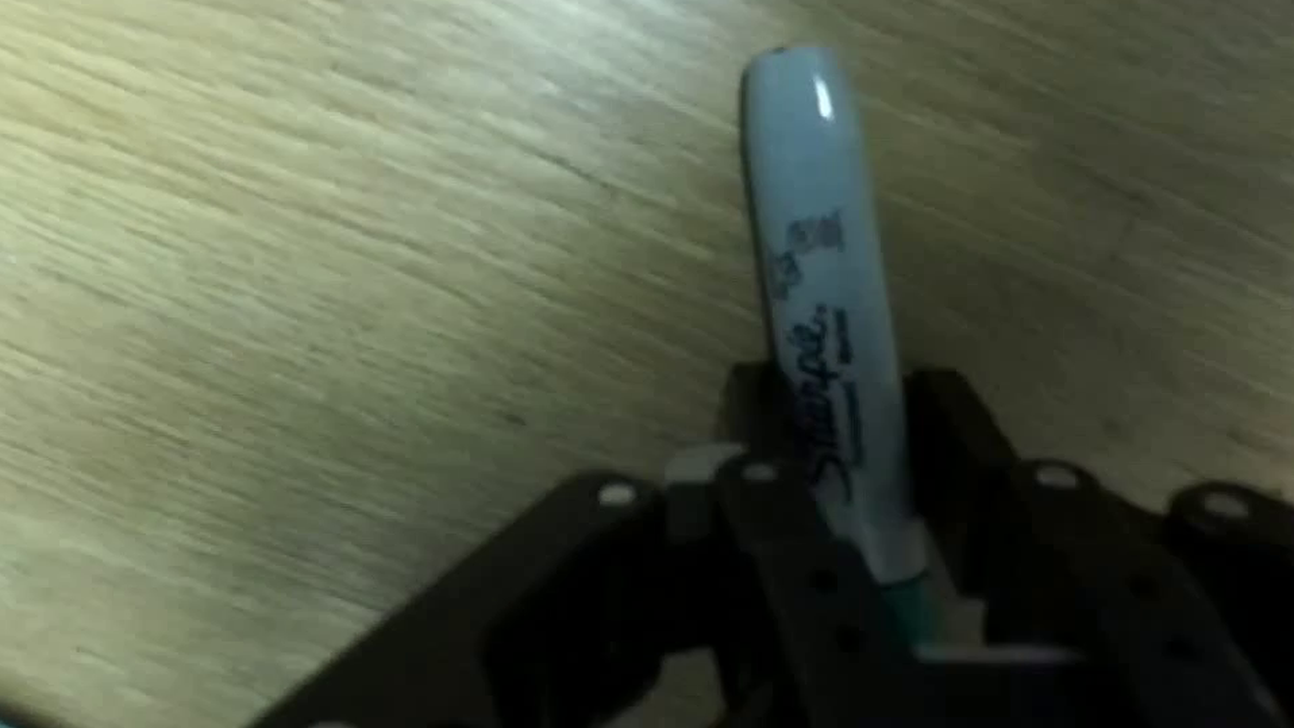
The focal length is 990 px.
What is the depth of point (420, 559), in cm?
10.7
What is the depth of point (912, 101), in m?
0.167
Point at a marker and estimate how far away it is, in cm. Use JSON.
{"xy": [832, 299], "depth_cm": 16.1}
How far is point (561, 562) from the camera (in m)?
0.116
